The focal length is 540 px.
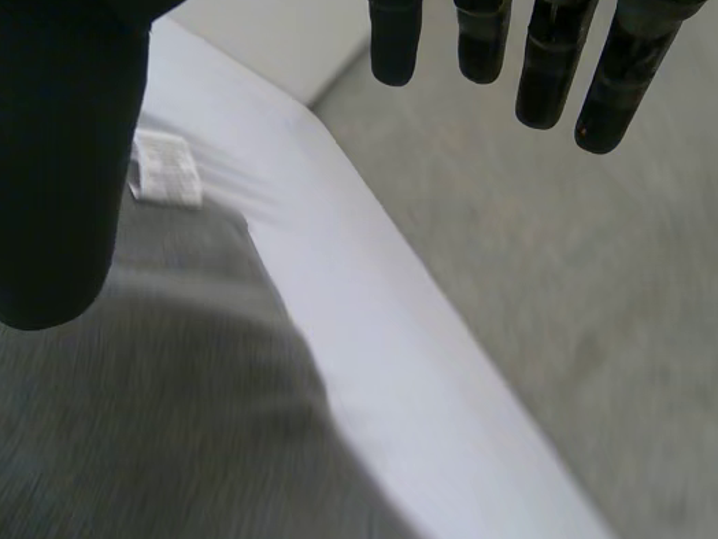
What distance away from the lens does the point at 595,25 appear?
677mm

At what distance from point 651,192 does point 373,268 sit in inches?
13.10

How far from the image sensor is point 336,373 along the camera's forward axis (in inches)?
15.88

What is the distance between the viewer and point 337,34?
0.84 m

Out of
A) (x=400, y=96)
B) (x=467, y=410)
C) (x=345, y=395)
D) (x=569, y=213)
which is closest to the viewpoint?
(x=345, y=395)

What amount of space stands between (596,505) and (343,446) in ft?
1.29

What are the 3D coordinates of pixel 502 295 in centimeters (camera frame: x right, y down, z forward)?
(18.4, 3.4, 69.0)

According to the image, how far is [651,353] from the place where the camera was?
0.58m

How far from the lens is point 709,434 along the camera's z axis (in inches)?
21.22

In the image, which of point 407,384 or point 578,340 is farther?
point 578,340

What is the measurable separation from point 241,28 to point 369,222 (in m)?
0.33

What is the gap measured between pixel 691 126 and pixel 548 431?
38.6 centimetres

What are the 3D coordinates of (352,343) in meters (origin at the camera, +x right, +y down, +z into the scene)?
(-0.005, 0.062, 0.451)

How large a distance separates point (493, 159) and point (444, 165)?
7.4 cm

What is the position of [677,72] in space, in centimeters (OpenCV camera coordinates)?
(37.2, -23.1, 61.6)

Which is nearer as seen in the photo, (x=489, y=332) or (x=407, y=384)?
(x=407, y=384)

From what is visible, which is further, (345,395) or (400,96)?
(400,96)

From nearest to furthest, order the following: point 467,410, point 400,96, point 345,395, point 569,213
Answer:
point 345,395
point 467,410
point 569,213
point 400,96

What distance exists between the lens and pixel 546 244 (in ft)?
2.19

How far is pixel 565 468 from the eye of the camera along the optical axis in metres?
0.61

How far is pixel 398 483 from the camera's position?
0.36m

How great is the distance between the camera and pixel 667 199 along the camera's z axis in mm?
599

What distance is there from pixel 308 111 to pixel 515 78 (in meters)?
0.34
